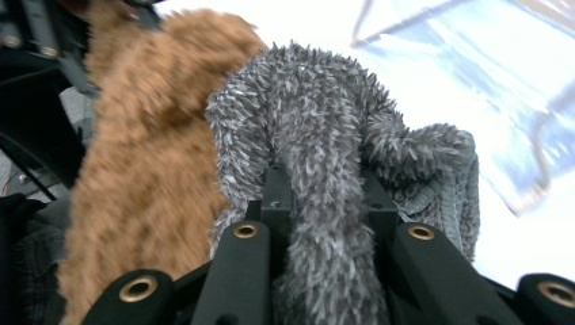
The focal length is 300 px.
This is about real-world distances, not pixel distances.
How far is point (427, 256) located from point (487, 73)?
12.20 inches

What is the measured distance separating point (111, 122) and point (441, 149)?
0.613 feet

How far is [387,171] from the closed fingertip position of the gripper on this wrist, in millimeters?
29

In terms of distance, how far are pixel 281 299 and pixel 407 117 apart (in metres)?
0.254

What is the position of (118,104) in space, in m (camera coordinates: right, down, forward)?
(-0.107, -0.037, 0.186)

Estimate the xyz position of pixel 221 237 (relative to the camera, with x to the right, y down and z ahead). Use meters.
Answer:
(-0.015, 0.017, 0.069)

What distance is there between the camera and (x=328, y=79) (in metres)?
0.111

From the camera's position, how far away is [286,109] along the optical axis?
10.3 cm

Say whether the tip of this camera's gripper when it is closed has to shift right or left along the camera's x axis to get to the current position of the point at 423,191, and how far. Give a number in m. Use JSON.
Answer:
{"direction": "right", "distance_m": 0.038}

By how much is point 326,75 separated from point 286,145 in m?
0.039

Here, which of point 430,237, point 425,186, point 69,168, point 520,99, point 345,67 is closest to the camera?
point 430,237

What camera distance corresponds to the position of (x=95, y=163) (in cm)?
18.4

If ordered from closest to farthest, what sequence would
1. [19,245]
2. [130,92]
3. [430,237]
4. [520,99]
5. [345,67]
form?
[430,237] → [345,67] → [130,92] → [520,99] → [19,245]

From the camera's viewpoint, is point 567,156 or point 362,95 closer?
point 362,95

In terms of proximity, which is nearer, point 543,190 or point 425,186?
point 425,186

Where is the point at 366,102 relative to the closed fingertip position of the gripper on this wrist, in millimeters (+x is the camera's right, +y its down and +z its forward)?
(23, -31, 7)

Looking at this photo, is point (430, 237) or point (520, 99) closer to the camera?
point (430, 237)

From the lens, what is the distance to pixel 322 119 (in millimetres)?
91

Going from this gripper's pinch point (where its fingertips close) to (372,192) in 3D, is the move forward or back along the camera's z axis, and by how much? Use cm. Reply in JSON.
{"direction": "back", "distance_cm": 2.8}

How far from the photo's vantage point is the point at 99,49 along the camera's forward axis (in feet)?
0.720

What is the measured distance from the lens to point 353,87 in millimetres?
117

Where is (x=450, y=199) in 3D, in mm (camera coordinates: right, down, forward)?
(55, 12, 98)

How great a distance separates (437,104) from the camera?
0.283 m

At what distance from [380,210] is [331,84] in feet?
0.166

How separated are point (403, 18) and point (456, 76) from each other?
4.66 inches

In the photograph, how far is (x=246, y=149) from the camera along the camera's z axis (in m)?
0.107

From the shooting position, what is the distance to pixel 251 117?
113 millimetres
